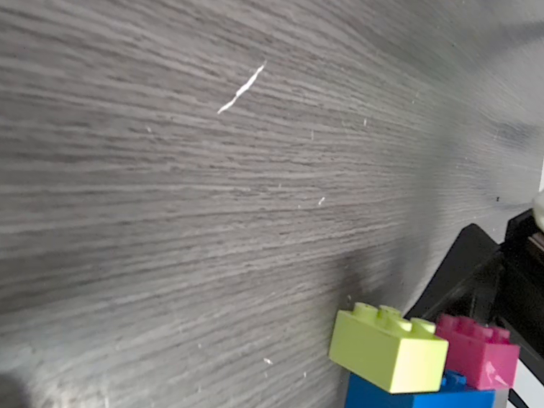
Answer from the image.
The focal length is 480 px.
Depth to the lego at <391, 350>, please.
Answer:
Close to 17.7 centimetres.
How wide must the gripper open to fit around the lego at <391, 350>?
Answer:
About 2.8 centimetres.
